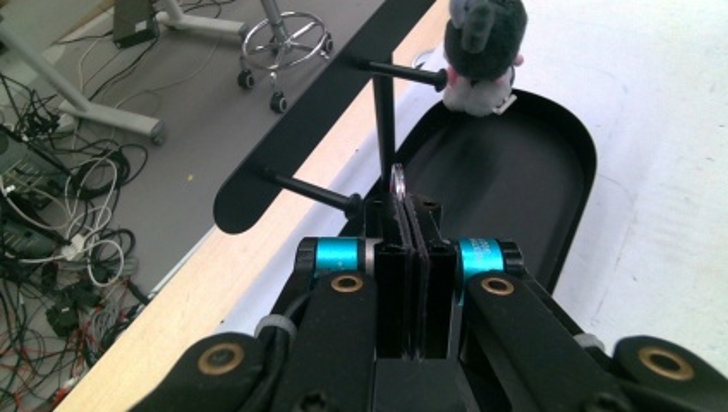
[request] Please tell me the depth of the spot at pixel (x=545, y=31) as seen from the camera. Roughly is fine.
[reply] Approximately 0.4 m.
[request] distance camera the spot at pixel (x=649, y=69)
Roughly is fine.
[reply] Looks like 0.4 m.
[request] distance from camera to the spot at pixel (x=59, y=172)? Roughly is fine.
[reply] 1.3 m or so.
